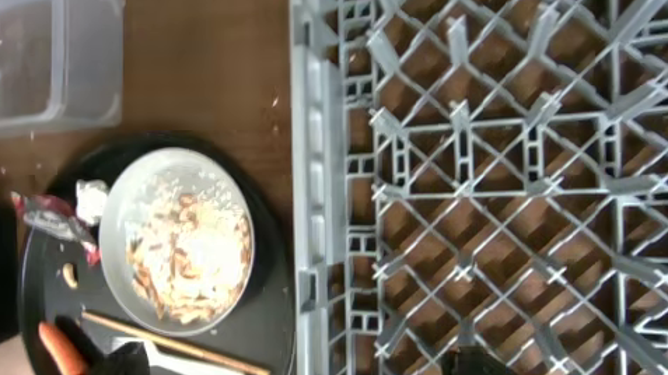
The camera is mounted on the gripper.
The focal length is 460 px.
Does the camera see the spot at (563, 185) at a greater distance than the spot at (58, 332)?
no
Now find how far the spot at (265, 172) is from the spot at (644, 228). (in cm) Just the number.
30.8
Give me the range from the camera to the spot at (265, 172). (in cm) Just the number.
43.9
